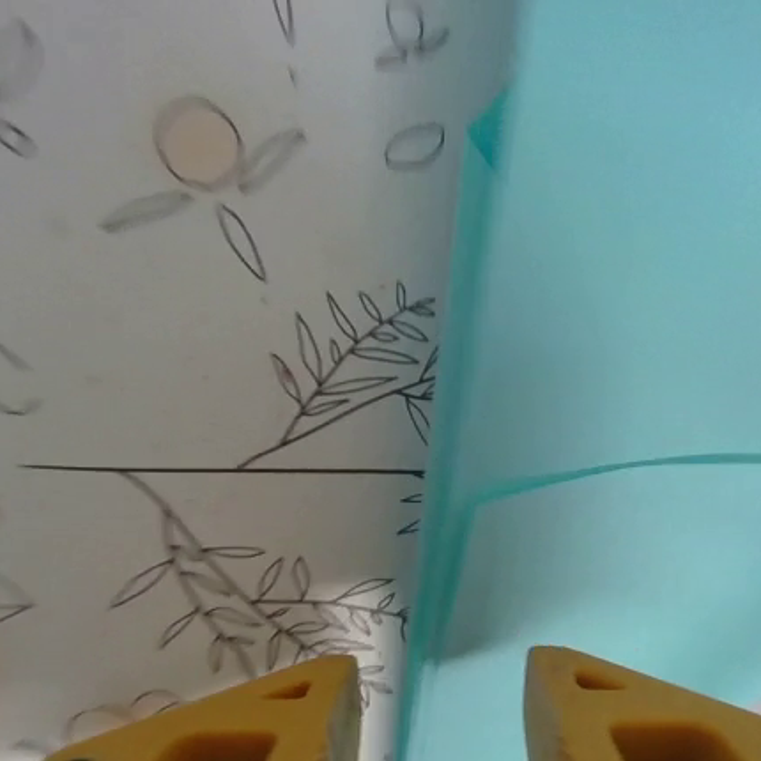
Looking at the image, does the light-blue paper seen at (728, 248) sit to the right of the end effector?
Yep
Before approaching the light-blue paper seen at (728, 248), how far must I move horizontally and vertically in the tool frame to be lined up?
Right by 0.044 m and up by 0.051 m
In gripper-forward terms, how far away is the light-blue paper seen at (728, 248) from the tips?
Approximately 0.038 m
